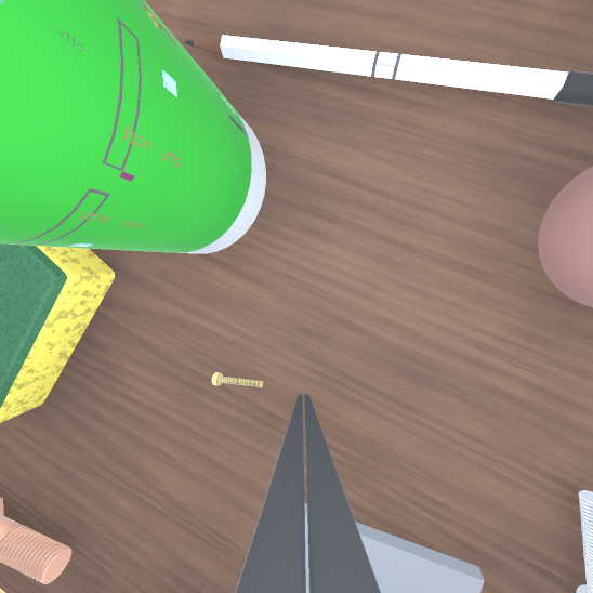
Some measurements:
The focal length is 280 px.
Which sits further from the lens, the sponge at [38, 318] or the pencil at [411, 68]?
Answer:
sponge
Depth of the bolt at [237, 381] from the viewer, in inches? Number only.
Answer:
4.8
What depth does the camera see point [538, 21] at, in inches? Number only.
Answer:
3.4
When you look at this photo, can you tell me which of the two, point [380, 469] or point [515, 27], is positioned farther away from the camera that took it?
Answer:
point [380, 469]
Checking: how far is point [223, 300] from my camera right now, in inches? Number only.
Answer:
4.8
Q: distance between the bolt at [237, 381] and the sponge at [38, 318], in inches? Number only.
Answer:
3.3
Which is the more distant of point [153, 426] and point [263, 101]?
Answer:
point [153, 426]
